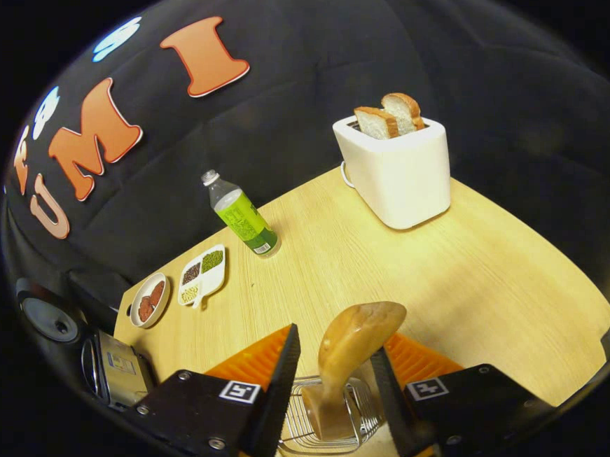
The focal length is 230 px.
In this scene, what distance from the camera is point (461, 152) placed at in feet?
1.729

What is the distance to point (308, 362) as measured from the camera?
23.5cm

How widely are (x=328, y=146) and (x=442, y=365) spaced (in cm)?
58.4

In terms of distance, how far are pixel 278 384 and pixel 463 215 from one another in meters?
0.352

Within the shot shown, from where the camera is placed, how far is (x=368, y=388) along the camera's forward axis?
17.0cm

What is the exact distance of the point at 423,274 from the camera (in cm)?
25.6

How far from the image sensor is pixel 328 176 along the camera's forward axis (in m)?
0.569

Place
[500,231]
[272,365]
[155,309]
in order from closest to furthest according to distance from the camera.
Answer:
[272,365]
[500,231]
[155,309]

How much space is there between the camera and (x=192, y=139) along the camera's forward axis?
1.528ft

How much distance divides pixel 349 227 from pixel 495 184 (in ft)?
1.683

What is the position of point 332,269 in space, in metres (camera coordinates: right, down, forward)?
(0.041, 0.071, 0.337)

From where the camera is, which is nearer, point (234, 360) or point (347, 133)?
point (234, 360)

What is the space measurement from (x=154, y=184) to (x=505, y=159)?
96.3 cm

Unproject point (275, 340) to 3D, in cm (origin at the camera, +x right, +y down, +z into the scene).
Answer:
(-2.0, 7.7, 12.1)

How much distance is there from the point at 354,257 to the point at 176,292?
0.464 meters

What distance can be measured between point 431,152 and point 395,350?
0.242m

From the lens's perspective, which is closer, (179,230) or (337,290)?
(337,290)

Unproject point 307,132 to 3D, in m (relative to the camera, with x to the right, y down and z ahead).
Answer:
(0.000, -0.277, 0.524)

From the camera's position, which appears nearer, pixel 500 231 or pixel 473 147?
pixel 500 231

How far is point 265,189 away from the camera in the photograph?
0.604m

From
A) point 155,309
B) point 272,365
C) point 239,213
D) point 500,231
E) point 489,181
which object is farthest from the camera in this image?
point 489,181

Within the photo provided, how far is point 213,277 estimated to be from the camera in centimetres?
44.0

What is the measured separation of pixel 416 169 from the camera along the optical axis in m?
0.237
